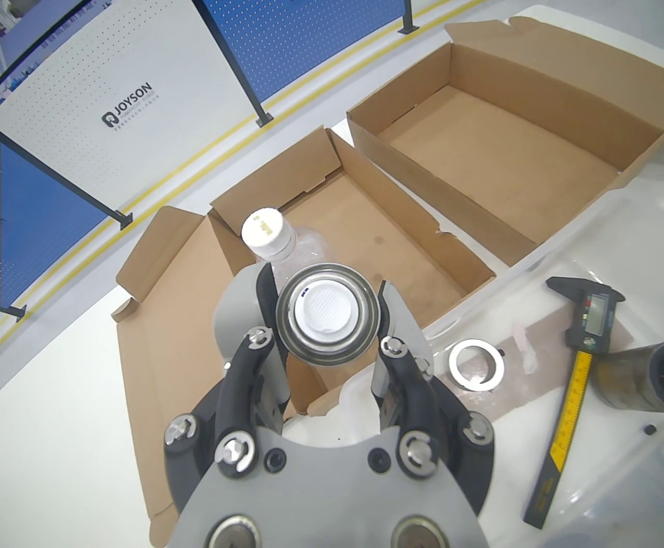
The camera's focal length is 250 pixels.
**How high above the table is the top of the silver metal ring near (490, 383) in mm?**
Its top is 16mm up.

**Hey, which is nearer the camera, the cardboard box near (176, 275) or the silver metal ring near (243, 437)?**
That's the silver metal ring.

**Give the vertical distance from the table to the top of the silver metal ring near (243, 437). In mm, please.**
Its top is 237mm up.

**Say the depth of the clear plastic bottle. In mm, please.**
The camera is 175mm from the clear plastic bottle.

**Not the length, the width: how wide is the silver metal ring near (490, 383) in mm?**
Somewhere near 50mm.

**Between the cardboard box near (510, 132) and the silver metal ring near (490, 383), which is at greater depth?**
The cardboard box is deeper.

